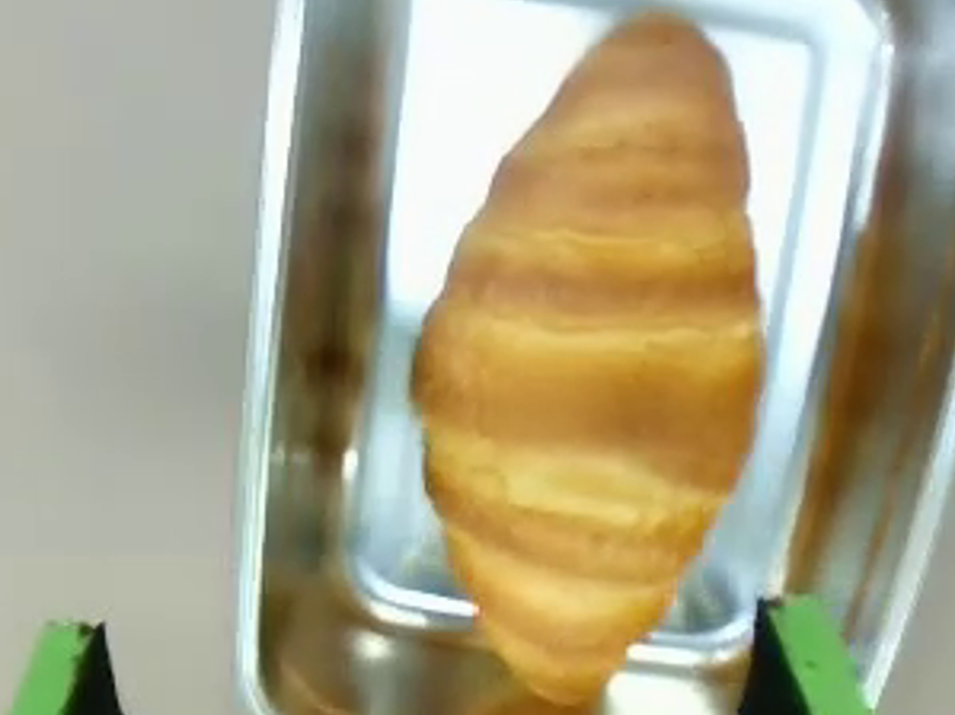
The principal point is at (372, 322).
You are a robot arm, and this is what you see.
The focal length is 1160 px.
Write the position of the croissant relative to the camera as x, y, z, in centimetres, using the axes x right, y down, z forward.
(3.8, 0.7, 20.4)
